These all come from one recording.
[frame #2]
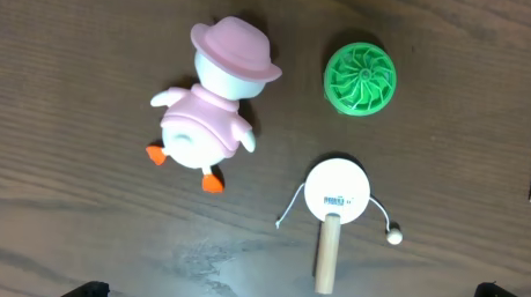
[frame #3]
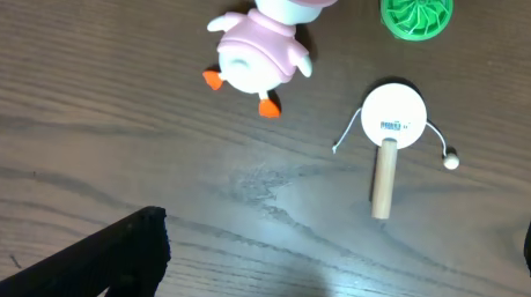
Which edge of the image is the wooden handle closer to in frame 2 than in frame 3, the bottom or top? bottom
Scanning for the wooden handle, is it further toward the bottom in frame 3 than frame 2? no
